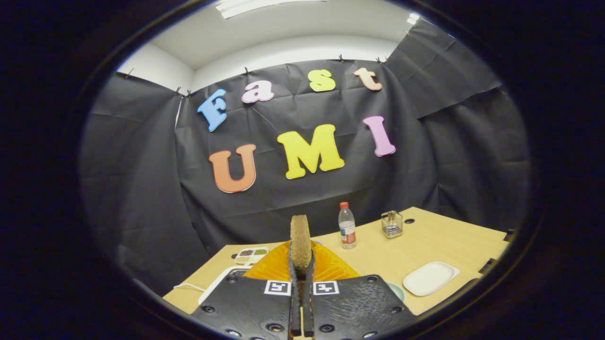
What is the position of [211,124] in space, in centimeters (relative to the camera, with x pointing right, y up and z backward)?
(-64.8, 38.0, -83.9)

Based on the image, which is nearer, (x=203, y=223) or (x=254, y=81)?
(x=203, y=223)

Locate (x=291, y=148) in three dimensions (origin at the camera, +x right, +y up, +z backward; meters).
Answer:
(-0.092, 0.165, -0.890)

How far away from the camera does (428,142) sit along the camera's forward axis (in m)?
0.84

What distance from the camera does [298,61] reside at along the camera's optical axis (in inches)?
36.13

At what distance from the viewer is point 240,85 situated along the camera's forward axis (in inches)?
34.21

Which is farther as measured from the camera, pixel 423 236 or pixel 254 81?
pixel 254 81

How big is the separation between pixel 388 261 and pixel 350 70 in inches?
55.60

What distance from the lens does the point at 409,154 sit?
34.86 inches

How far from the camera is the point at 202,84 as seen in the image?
35.80 inches

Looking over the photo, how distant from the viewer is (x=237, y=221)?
2.659 ft

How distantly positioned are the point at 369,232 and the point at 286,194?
513 mm

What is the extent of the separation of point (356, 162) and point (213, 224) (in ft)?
3.29

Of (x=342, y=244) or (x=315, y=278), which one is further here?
(x=342, y=244)

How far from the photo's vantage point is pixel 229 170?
845 millimetres

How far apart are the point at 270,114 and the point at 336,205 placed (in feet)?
2.50

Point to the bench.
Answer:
(439, 241)

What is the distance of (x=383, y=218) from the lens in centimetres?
58.5
